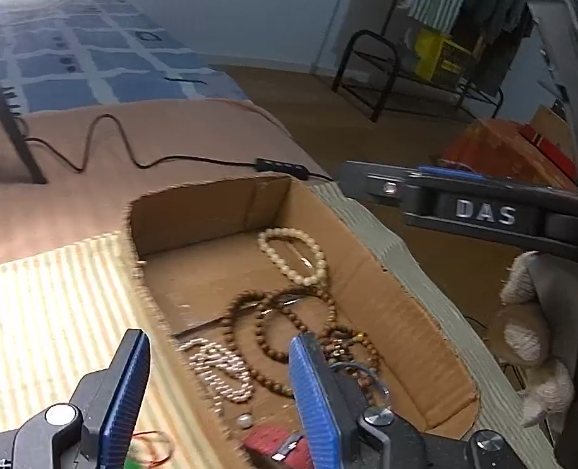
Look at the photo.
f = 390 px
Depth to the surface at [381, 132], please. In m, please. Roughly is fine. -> 1.7 m.
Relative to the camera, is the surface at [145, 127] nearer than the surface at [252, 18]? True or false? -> True.
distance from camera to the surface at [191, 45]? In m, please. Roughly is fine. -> 1.6 m.
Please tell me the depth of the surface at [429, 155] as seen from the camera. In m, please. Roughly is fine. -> Close to 1.7 m.
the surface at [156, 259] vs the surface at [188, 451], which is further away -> Farther: the surface at [156, 259]
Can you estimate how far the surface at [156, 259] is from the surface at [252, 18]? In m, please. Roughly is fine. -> Best guess: 1.7 m.
